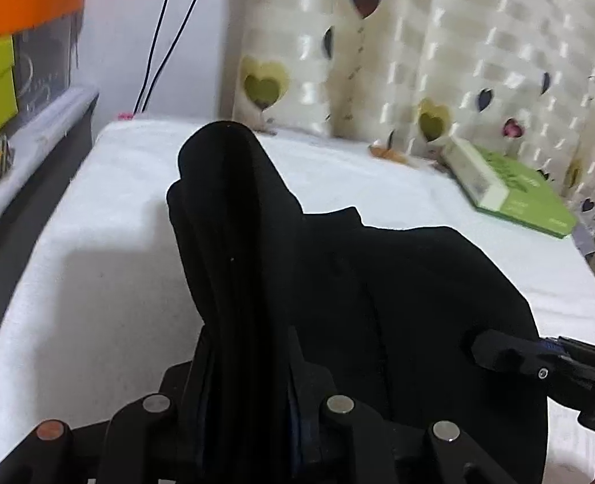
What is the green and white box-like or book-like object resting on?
The white surface.
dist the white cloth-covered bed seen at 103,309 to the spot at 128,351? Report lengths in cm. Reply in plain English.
A straight line from the white cloth-covered bed seen at 103,309 to the spot at 128,351 would be 3.6 cm long.
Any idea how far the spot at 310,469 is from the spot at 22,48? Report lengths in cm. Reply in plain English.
The vector from the spot at 310,469 to the spot at 22,48 has a length of 47.3 cm.
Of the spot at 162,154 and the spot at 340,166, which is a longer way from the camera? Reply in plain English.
In this photo, of the spot at 162,154 and the spot at 340,166, the more distant one is the spot at 340,166.
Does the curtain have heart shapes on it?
Yes, it does.
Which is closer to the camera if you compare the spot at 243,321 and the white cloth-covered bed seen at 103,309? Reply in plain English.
The nearer to the camera, of the spot at 243,321 and the white cloth-covered bed seen at 103,309, is the spot at 243,321.
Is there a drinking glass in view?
No, there is no drinking glass in view.
